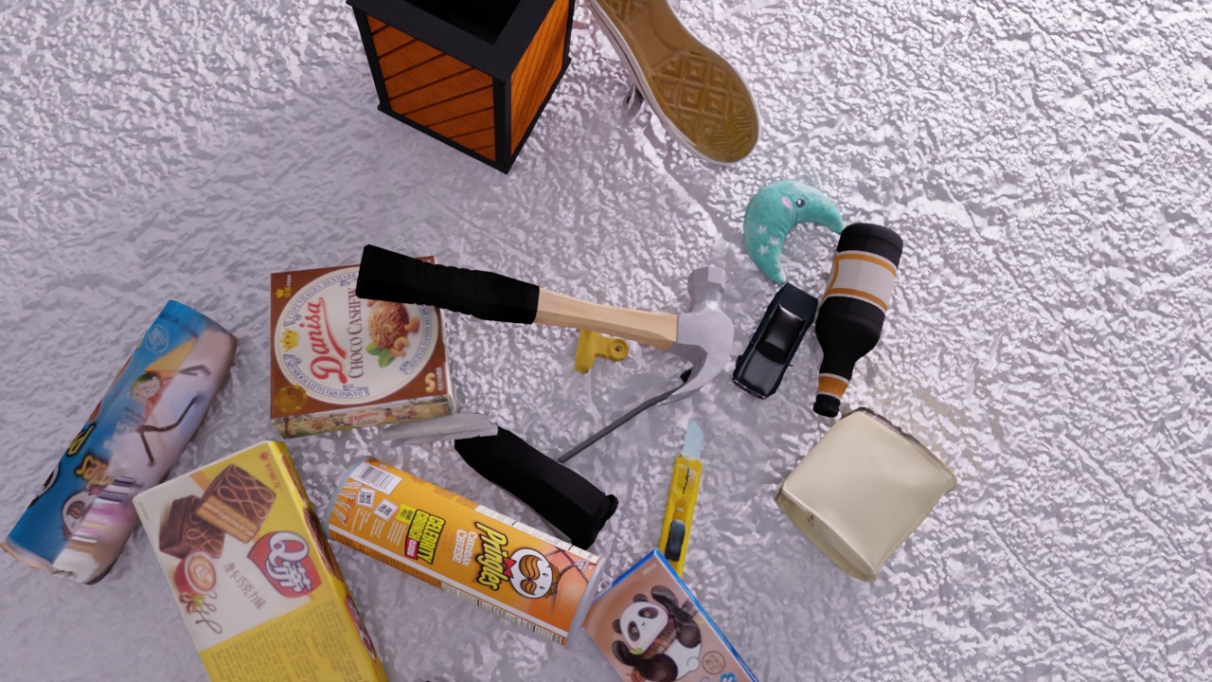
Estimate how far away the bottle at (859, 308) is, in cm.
80.5
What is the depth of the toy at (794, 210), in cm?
83.8
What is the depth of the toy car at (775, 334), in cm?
80.7
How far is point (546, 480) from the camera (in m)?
0.718
